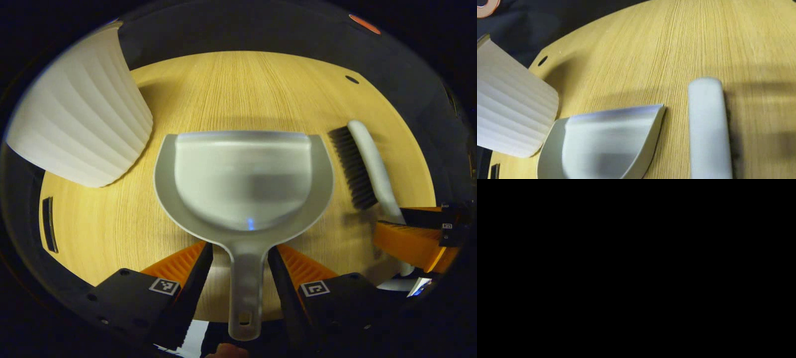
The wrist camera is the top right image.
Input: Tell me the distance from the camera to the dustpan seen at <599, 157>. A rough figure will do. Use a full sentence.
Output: The camera is separated from the dustpan seen at <599, 157> by 10 inches.
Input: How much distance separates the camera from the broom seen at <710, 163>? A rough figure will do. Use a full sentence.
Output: The range from the camera to the broom seen at <710, 163> is 5 inches.
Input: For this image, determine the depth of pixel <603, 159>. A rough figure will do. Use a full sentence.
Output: The range from the camera to pixel <603, 159> is 10 inches.
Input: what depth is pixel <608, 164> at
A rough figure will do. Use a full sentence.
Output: Seen from the camera, pixel <608, 164> lies at a depth of 9 inches.
